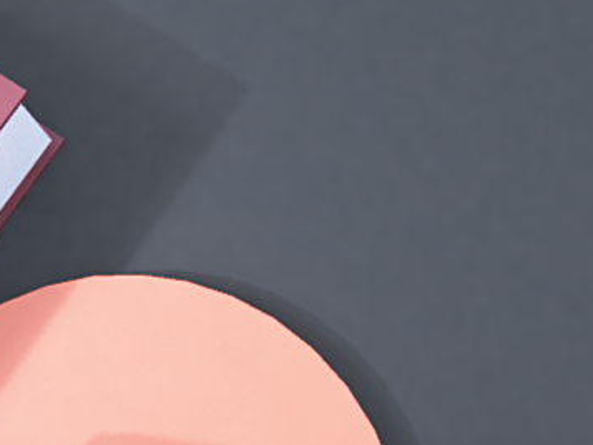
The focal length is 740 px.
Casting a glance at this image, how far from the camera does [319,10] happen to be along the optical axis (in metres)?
0.147

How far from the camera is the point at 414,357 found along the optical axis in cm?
13.0

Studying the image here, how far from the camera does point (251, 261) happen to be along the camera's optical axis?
0.134 metres

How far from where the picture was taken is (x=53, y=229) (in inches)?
5.31

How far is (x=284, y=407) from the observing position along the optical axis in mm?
124

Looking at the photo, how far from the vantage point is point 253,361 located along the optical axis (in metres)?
0.126

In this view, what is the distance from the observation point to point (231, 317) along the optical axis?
0.127m

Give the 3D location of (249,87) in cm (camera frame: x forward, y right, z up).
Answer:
(14.3, -0.9, 2.5)

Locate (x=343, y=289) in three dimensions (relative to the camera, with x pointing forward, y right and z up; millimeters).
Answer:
(133, 8, -12)

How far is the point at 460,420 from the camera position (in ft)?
0.419

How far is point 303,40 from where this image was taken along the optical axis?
0.145 meters

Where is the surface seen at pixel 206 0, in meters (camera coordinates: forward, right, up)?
(0.147, -0.018, 0.043)
